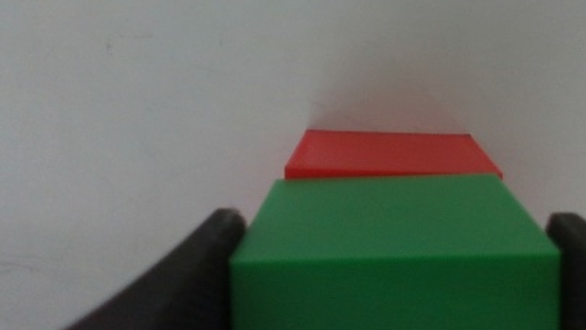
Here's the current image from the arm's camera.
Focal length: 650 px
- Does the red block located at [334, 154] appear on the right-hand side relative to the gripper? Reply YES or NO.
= NO
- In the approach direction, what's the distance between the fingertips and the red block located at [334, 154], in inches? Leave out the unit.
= 2.2
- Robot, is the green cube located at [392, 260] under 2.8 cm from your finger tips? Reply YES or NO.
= YES
